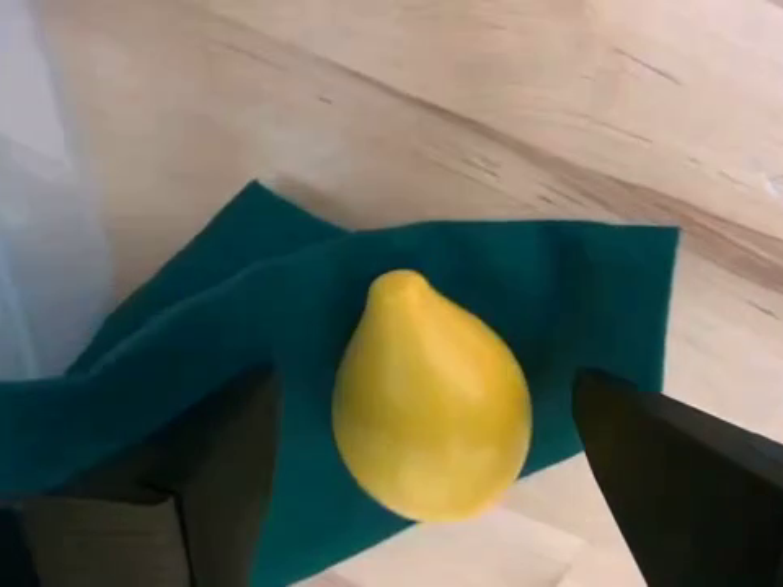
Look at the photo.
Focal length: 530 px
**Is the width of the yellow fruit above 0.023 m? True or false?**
true

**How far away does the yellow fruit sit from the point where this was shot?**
0.107 m

